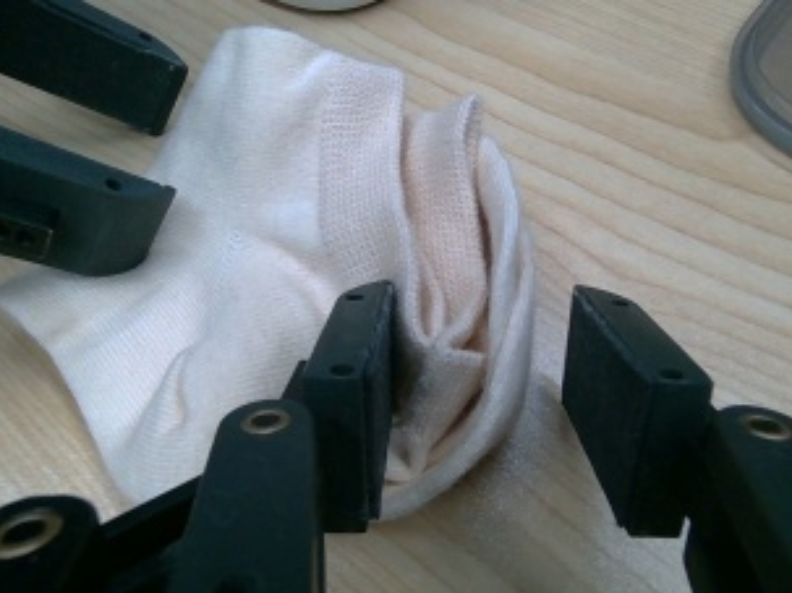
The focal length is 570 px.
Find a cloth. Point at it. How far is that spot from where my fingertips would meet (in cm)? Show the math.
Where the fingertips would meet: at (480, 346), depth ≈ 11.2 cm
Cloth: at (341, 192), depth ≈ 10.1 cm
Ahead = object depth − fingertip depth = 10.1 − 11.2 = -1.1 cm
Right of the fingertips ≈ -2.6 cm
Down from the fingertips ≈ -2.8 cm
Distance = √(ahead² + right² + down²) = √((-1.1)² + (-2.6)² + (-2.8)²) = 4.0 cm
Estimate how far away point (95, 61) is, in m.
0.133
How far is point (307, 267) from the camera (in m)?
0.100
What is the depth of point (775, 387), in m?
0.113
